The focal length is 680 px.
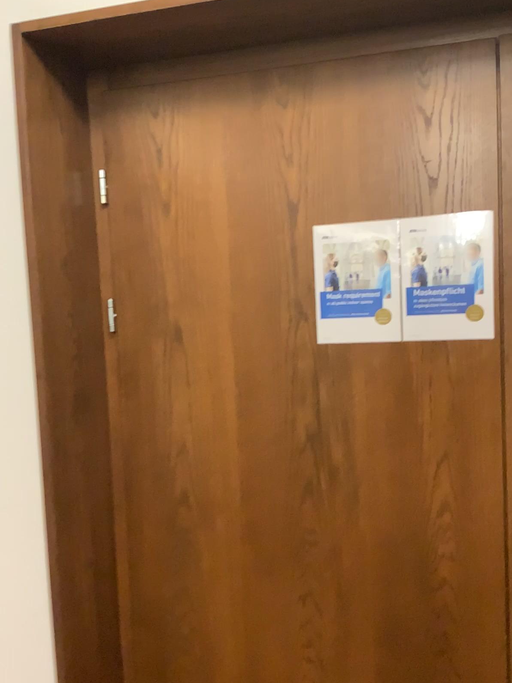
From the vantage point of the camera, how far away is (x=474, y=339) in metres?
1.61

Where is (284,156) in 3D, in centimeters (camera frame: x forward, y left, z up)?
(172, -7, 47)

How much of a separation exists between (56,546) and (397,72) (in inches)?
56.3

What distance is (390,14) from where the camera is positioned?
1.54m

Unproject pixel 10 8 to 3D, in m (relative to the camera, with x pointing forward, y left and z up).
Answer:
(1.63, 0.58, 0.78)

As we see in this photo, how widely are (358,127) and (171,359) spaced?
77 centimetres

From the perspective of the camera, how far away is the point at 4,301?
1693mm

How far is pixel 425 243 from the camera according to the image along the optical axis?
1.64 metres

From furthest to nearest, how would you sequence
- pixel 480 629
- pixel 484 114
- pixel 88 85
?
pixel 88 85, pixel 480 629, pixel 484 114

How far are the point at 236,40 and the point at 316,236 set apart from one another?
521mm

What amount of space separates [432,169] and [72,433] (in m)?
1.12

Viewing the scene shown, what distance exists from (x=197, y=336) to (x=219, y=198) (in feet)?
1.20

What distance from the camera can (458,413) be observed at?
5.39ft

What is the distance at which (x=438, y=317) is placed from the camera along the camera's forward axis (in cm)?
164

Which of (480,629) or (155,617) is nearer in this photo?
(480,629)

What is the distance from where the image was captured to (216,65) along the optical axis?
178cm

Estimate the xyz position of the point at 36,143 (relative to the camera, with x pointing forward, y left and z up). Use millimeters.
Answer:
(1682, 535, 483)

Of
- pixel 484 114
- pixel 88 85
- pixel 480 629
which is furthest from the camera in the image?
pixel 88 85

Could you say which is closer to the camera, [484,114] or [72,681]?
[484,114]

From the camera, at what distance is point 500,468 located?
163 cm

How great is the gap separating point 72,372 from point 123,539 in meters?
0.53

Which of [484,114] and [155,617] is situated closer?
[484,114]

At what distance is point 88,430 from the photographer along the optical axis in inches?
71.9
